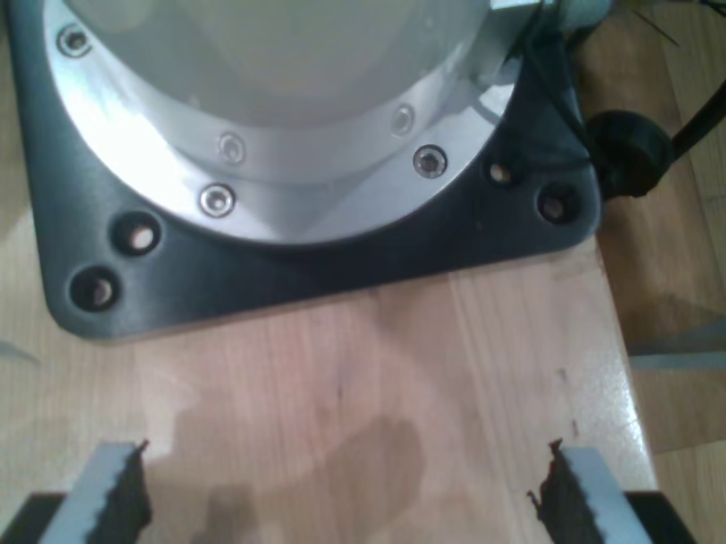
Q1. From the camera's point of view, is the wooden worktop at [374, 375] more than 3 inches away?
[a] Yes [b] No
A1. [a]

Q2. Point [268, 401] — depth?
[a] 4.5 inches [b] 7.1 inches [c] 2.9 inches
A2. [b]

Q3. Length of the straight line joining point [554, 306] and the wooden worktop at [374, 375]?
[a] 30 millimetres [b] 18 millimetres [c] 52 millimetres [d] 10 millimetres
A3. [c]

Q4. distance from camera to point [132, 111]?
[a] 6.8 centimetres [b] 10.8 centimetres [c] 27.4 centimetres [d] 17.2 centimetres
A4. [d]

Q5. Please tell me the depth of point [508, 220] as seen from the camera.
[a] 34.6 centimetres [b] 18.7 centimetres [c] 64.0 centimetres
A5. [b]

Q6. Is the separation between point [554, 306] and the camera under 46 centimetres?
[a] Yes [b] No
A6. [a]

